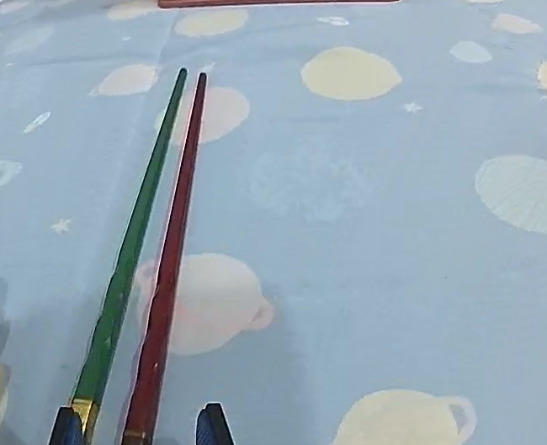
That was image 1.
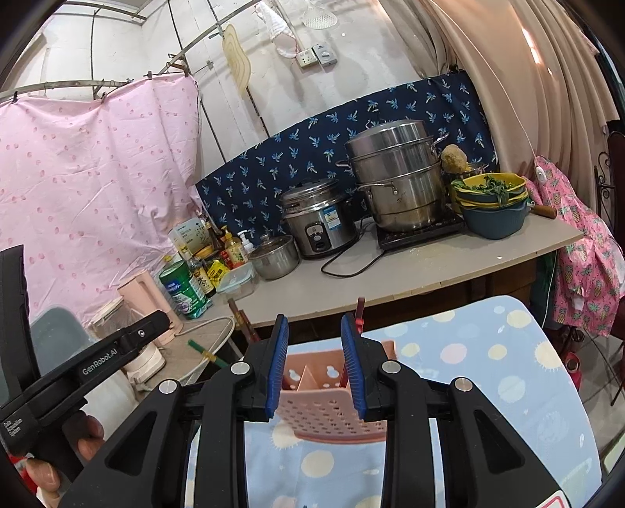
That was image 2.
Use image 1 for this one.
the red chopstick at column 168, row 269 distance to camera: 7.0 in
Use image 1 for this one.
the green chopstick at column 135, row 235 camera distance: 7.6 in
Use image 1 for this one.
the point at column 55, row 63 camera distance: 12.8 in
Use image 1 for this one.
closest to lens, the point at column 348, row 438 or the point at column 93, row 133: the point at column 348, row 438
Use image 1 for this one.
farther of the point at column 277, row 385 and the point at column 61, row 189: the point at column 61, row 189
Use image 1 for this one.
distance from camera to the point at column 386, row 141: 8.8 in
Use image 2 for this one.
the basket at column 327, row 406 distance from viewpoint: 9.6 in
